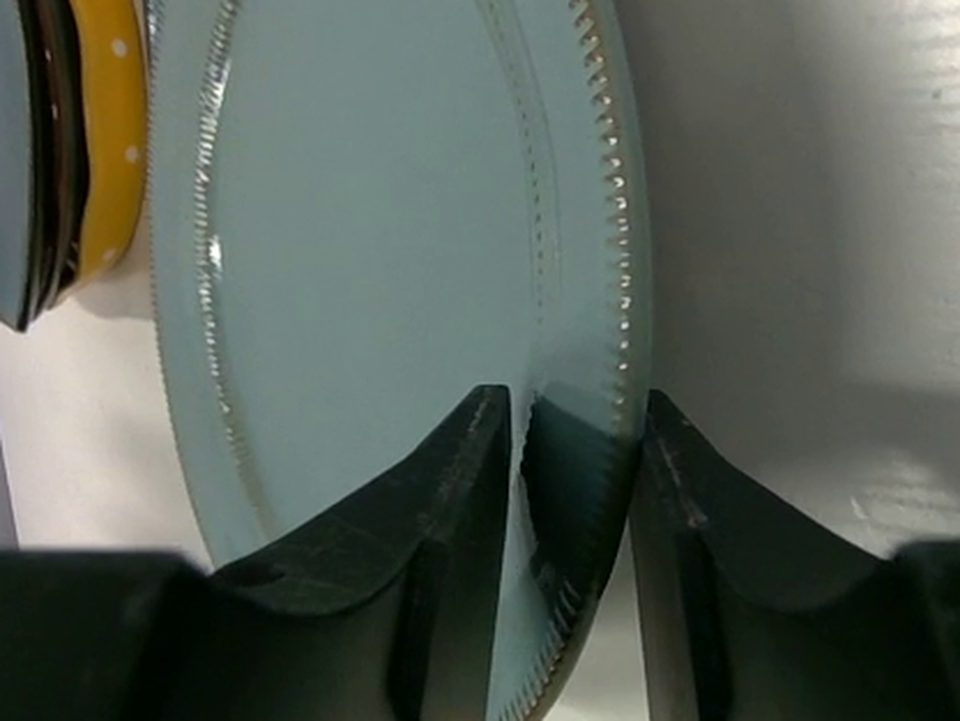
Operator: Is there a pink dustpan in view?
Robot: Nope.
